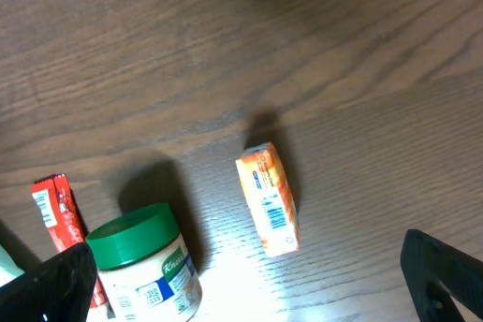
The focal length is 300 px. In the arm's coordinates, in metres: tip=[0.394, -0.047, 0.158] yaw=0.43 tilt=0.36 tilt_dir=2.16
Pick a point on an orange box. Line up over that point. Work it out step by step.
Orange box: at (265, 185)
Going straight down, the gripper lands at: (251, 191)
Gap right in the image ≈ 0.009 m
Gap up in the image ≈ 0.003 m
Image right, in the arm's axes = (cos(yaw), sin(yaw)) = (cos(0.43), sin(0.43)) = (0.909, 0.417)
Image up, in the arm's axes = (-sin(yaw), cos(yaw)) = (-0.417, 0.909)
Move = gap right × image right + gap up × image up = 0.009 × (0.909, 0.417) + 0.003 × (-0.417, 0.909) = (0.007, 0.006) m
Target = tip + move = (0.394, -0.047) + (0.007, 0.006) = (0.401, -0.041) m
Length of the move = √(0.007² + 0.006²) = 0.009 m
Lined up already (within 0.02 m)? 0.009 < 0.02, so yes
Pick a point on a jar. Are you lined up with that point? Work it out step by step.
Jar: at (146, 270)
Going straight down, the gripper lands at: (251, 191)
Gap right in the image ≈ -0.072 m
Gap up in the image ≈ -0.055 m
Image right, in the arm's axes = (cos(yaw), sin(yaw)) = (cos(0.43), sin(0.43)) = (0.909, 0.417)
Image up, in the arm's axes = (-sin(yaw), cos(yaw)) = (-0.417, 0.909)
Move = gap right × image right + gap up × image up = -0.072 × (0.909, 0.417) + (-0.055) × (-0.417, 0.909) = (-0.043, -0.080) m
Target = tip + move = (0.394, -0.047) + (-0.043, -0.080) = (0.351, -0.127) m
Length of the move = √((-0.043)² + (-0.080)²) = 0.091 m
Lined up (within 0.02 m)? 0.091 ≥ 0.02, so no
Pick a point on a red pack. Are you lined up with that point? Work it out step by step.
Red pack: at (51, 189)
Going straight down, the gripper lands at: (251, 191)
Gap right in the image ≈ -0.179 m
Gap up in the image ≈ -0.012 m
Image right, in the arm's axes = (cos(yaw), sin(yaw)) = (cos(0.43), sin(0.43)) = (0.909, 0.417)
Image up, in the arm's axes = (-sin(yaw), cos(yaw)) = (-0.417, 0.909)
Move = gap right × image right + gap up × image up = -0.179 × (0.909, 0.417) + (-0.012) × (-0.417, 0.909) = (-0.158, -0.086) m
Target = tip + move = (0.394, -0.047) + (-0.158, -0.086) = (0.236, -0.133) m
Length of the move = √((-0.158)² + (-0.086)²) = 0.180 m
Lined up (within 0.02 m)? 0.180 ≥ 0.02, so no
